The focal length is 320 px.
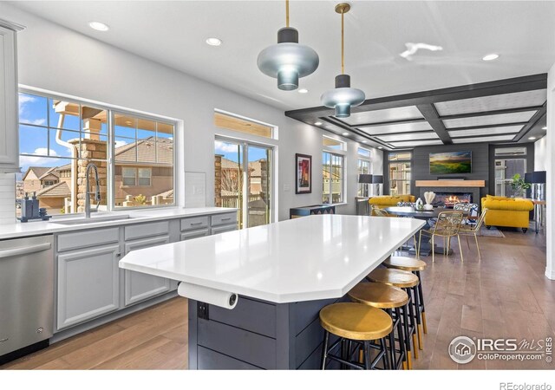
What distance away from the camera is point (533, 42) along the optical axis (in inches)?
129

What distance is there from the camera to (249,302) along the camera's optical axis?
1.49 meters

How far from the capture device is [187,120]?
4.25m

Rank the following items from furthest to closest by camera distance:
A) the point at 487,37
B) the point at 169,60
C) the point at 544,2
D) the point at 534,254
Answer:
the point at 534,254 → the point at 169,60 → the point at 487,37 → the point at 544,2

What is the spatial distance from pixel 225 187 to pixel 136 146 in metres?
1.59

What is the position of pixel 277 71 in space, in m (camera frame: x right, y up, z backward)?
(0.00, 0.67, -1.73)

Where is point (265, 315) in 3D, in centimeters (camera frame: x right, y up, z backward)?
(-5, -55, -145)

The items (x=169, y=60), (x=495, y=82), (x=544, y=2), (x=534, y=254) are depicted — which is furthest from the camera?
(x=534, y=254)

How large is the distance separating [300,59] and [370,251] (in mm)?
1069

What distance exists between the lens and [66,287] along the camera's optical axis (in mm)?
2518

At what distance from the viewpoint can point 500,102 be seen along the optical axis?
550cm

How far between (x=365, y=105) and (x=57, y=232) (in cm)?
483

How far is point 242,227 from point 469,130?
667 cm

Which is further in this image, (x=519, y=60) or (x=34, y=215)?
(x=519, y=60)

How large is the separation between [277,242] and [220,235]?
1.49 ft

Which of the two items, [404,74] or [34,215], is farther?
[404,74]

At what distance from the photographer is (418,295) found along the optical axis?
2.63 meters

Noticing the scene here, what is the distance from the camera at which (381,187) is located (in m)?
12.7

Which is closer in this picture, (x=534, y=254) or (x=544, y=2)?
(x=544, y=2)

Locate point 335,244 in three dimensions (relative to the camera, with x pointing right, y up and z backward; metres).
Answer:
(0.34, -0.29, -1.89)

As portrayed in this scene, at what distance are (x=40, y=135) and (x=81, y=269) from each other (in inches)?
52.0

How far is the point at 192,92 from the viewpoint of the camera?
14.2 feet

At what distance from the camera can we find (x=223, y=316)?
5.21 ft
